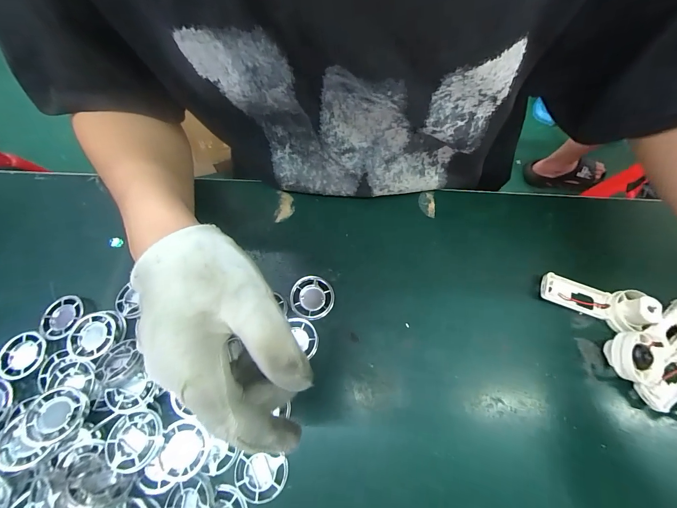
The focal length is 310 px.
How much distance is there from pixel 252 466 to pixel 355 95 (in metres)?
0.290

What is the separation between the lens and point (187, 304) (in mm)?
162

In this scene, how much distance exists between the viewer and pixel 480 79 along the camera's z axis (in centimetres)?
20.9

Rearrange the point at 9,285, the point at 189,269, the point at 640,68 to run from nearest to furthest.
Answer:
the point at 189,269 < the point at 640,68 < the point at 9,285

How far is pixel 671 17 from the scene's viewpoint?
0.191 m

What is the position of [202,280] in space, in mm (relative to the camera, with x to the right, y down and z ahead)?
(-73, 14, 168)

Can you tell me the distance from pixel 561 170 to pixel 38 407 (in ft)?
4.683

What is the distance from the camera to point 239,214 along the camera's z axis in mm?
320

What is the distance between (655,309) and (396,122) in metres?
0.260

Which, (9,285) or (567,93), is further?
(9,285)

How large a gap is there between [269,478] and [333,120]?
0.279 metres

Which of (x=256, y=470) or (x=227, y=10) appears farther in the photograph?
(x=256, y=470)

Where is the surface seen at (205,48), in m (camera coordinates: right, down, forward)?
(-0.087, -0.134, 0.205)

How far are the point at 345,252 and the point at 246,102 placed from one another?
15.3 cm

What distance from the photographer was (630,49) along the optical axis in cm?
21.4

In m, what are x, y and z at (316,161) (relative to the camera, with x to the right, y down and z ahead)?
(-0.021, -0.089, 0.302)

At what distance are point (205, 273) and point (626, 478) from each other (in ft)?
1.276

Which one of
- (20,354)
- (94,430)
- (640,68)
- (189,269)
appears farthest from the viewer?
(20,354)

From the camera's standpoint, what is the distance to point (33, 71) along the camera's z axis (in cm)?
26.7

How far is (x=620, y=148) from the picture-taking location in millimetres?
1092

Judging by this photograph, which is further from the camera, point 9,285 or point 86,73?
point 9,285

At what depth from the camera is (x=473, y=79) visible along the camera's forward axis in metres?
0.210

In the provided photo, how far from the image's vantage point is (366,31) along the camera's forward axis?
182 millimetres
